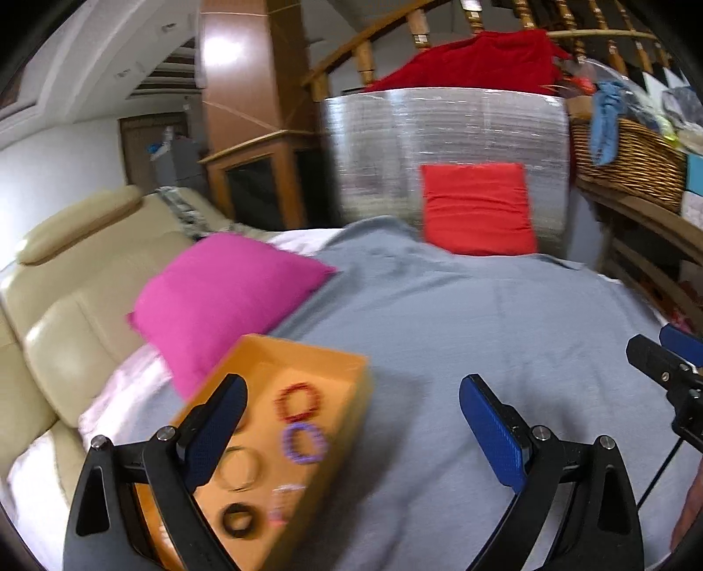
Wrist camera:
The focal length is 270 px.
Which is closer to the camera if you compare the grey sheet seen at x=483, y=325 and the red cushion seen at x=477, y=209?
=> the grey sheet
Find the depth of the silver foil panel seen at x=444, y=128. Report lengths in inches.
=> 32.2 in
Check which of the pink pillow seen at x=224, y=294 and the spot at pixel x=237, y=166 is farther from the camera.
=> the spot at pixel x=237, y=166
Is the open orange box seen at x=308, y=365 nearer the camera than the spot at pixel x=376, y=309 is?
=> yes
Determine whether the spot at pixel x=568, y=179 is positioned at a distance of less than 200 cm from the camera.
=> yes
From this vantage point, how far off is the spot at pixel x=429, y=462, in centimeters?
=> 24.7 cm
